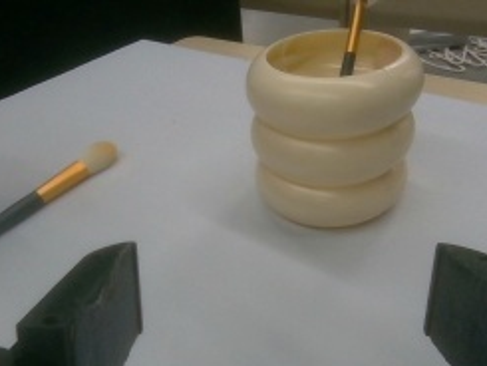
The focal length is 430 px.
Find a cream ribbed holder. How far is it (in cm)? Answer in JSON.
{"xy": [332, 122], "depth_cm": 22.9}
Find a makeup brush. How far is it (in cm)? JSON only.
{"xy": [102, 154], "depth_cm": 36.8}
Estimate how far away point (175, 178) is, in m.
0.349
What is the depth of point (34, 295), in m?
0.268
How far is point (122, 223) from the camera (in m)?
0.312
